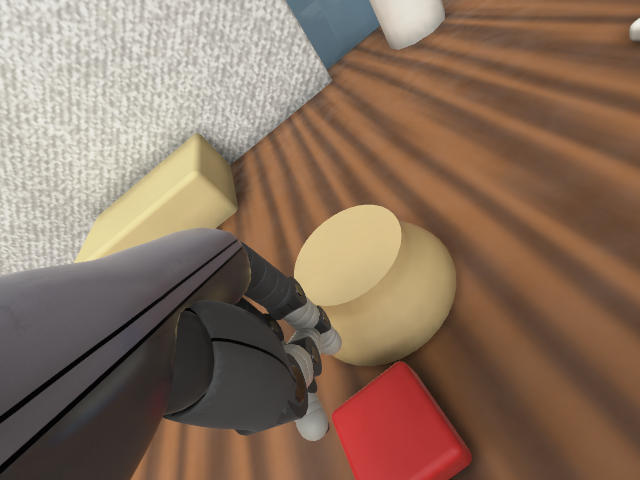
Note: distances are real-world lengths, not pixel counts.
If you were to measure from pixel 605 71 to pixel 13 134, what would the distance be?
815mm

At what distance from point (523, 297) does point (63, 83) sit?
27.84 inches

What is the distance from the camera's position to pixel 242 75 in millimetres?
615

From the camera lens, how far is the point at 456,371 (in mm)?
210

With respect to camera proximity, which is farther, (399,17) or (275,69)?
(275,69)

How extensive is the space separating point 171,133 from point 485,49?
535 mm

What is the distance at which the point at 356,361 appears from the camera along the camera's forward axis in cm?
24.6

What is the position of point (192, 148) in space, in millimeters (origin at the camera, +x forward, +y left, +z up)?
(579, 221, 158)

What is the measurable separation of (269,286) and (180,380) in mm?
75

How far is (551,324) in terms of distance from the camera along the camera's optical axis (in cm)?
19.7

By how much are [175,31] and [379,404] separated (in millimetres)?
629

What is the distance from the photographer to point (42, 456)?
0.040 meters

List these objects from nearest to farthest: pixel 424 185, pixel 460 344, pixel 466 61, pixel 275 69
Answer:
pixel 460 344, pixel 424 185, pixel 466 61, pixel 275 69

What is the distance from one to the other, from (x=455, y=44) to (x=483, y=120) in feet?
0.673

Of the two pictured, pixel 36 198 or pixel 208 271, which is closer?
pixel 208 271

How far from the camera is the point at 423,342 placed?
0.759 ft

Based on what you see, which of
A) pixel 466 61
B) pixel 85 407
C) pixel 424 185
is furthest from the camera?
pixel 466 61

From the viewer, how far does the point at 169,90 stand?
1.952 feet

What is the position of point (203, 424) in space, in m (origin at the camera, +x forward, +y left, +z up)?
(0.079, 0.028, -0.044)

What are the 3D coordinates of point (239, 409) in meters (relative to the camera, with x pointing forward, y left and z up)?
(0.081, 0.019, -0.041)

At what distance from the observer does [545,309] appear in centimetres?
20.4

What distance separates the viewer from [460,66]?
430 millimetres
